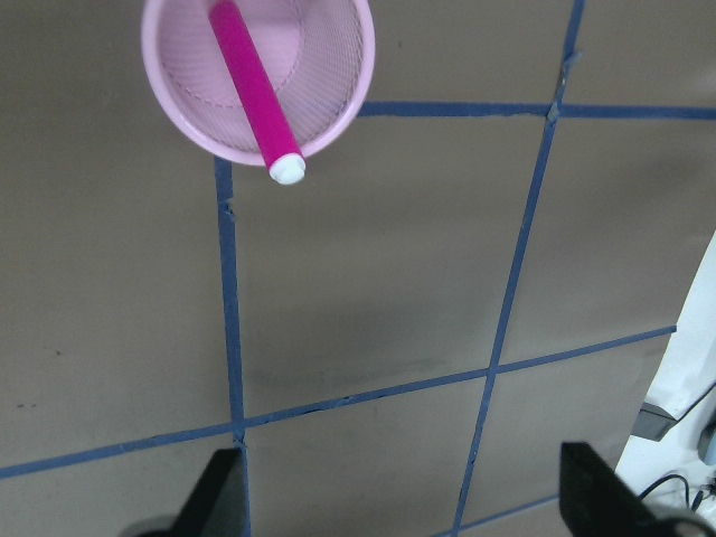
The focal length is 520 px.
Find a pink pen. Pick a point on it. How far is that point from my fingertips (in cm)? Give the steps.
Where the fingertips would meet: at (398, 455), depth ≈ 16.0 cm
Pink pen: at (284, 161), depth ≈ 20.6 cm
Forward = object depth − fingertip depth = 20.6 − 16.0 = 4.6 cm
Right of the fingertips ≈ -4.2 cm
Down from the fingertips ≈ -10.0 cm
Distance = √(forward² + right² + down²) = √(4.6² + (-4.2)² + (-10.0)²) = 11.8 cm
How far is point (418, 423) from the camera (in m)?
0.493
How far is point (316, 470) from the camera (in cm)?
47.2
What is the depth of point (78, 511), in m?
0.396
